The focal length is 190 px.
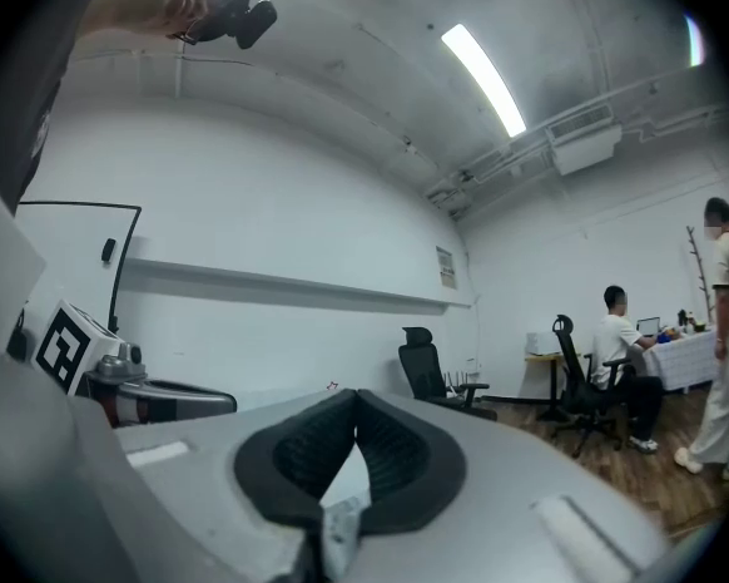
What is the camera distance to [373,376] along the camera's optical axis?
157.7 centimetres

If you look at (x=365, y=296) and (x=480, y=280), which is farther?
(x=480, y=280)

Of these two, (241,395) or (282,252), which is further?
(282,252)

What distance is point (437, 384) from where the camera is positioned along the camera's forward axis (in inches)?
56.78

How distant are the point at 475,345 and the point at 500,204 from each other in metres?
2.167

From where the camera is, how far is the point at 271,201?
1.195 m

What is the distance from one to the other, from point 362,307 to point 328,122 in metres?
1.877

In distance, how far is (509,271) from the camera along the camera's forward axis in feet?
7.556

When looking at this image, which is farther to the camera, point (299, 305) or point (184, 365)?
point (299, 305)

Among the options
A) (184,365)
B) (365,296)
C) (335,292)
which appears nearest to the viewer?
(184,365)

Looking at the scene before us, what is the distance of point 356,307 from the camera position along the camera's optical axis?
1631 millimetres

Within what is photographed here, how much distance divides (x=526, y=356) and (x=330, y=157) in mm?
3301

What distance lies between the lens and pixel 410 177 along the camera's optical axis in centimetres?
231.2

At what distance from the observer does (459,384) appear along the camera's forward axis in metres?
2.137

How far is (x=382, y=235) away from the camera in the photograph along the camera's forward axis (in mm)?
1810

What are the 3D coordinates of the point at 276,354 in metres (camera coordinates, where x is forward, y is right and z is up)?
(1.155, -0.590, -0.420)

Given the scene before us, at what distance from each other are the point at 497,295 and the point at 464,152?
1.964m

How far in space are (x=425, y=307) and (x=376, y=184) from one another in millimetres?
1530

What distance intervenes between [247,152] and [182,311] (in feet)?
4.145

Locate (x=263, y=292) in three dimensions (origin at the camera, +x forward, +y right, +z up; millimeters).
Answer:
(1192, -687, -7)

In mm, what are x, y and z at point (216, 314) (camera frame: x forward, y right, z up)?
(980, -919, -138)

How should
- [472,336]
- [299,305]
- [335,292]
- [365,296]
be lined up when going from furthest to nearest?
1. [472,336]
2. [365,296]
3. [335,292]
4. [299,305]

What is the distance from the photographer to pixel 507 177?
2211 mm
